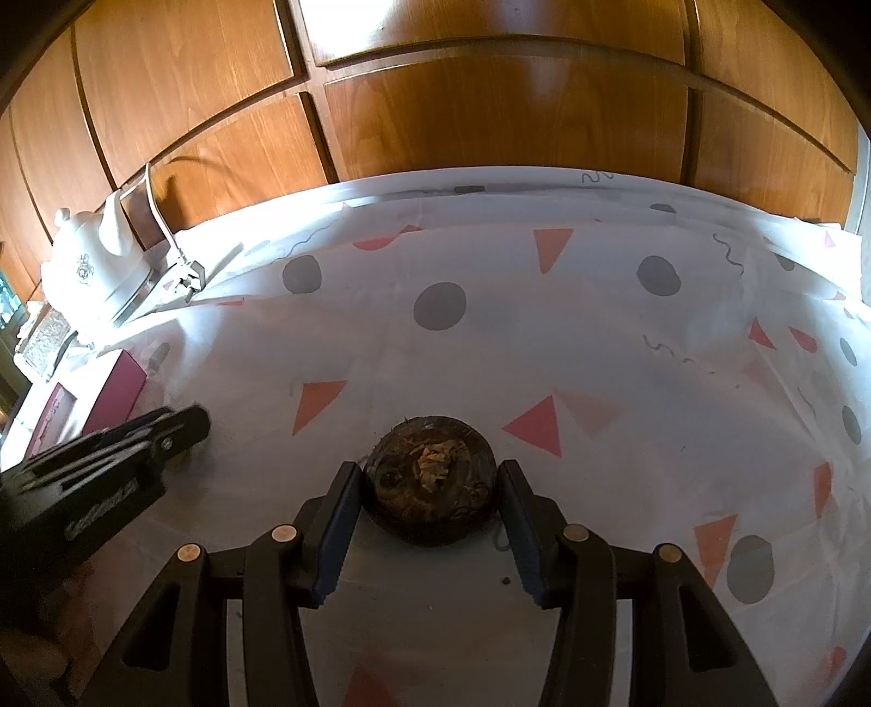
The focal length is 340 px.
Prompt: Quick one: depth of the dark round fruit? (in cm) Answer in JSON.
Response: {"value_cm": 10.1}

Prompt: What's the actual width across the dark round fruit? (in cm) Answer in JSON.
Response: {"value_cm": 4.4}

